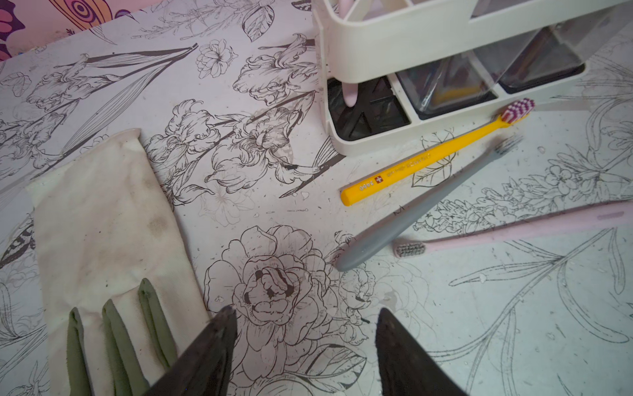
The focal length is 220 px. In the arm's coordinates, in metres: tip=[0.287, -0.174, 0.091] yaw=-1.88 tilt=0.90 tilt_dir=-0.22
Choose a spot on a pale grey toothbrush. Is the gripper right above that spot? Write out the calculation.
Pale grey toothbrush: pixel (376, 238)
Where the gripper would land: (318, 310)
Error right in the picture ≈ 0.048 m
Error up in the picture ≈ 0.048 m
Picture right, in the arm's axes = (cos(yaw), sin(yaw)) = (cos(-1.88), sin(-1.88)) = (-0.304, -0.953)
Picture up, in the arm's axes = (-sin(yaw), cos(yaw)) = (0.953, -0.304)
Move = error right · picture right + error up · picture up = 0.048 · (-0.304, -0.953) + 0.048 · (0.953, -0.304) = (0.031, -0.060) m
Goal = tip + move = (0.287, -0.174) + (0.031, -0.060) = (0.318, -0.234) m
Length of the move = √(0.031² + (-0.060)²) = 0.068 m
Lined up (within 0.02 m)? 0.068 ≥ 0.02, so no
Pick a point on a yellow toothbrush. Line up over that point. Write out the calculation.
Yellow toothbrush: pixel (517, 110)
Where the gripper would land: (318, 310)
Error right in the picture ≈ 0.176 m
Error up in the picture ≈ 0.143 m
Picture right, in the arm's axes = (cos(yaw), sin(yaw)) = (cos(-1.88), sin(-1.88)) = (-0.304, -0.953)
Picture up, in the arm's axes = (-sin(yaw), cos(yaw)) = (0.953, -0.304)
Move = error right · picture right + error up · picture up = 0.176 · (-0.304, -0.953) + 0.143 · (0.953, -0.304) = (0.083, -0.211) m
Goal = tip + move = (0.287, -0.174) + (0.083, -0.211) = (0.370, -0.385) m
Length of the move = √(0.083² + (-0.211)²) = 0.227 m
Lined up to begin with (within 0.02 m)? 0.227 ≥ 0.02, so no
